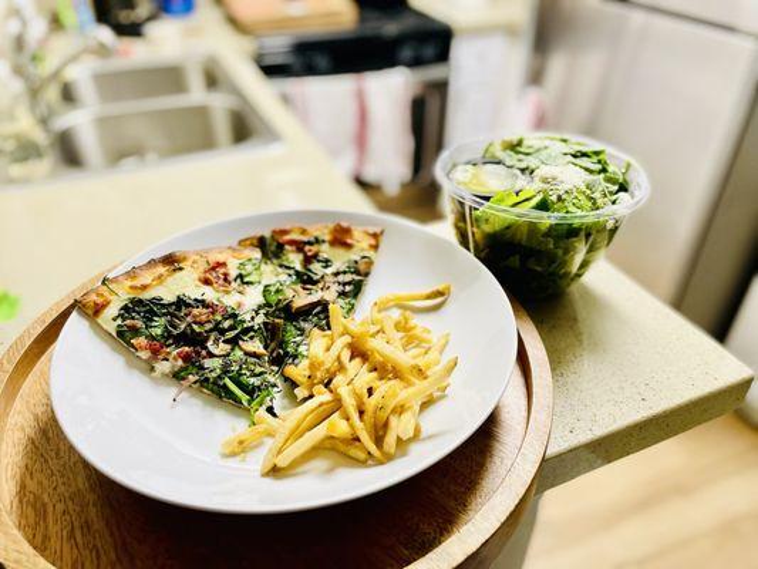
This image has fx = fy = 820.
What is the length of the white plate at its widest or tallest, whichever is longer?
26.2 cm.

Check the length of the garlic parmesan fries.
15.7 cm.

the depth at the garlic parmesan fries?
47.4 cm.

please estimate depth for the white plate
47.9 cm.

How far is it from the white plate seen at [199, 424] over to the garlic parmesan fries seen at [356, 387]?
9.4 cm.

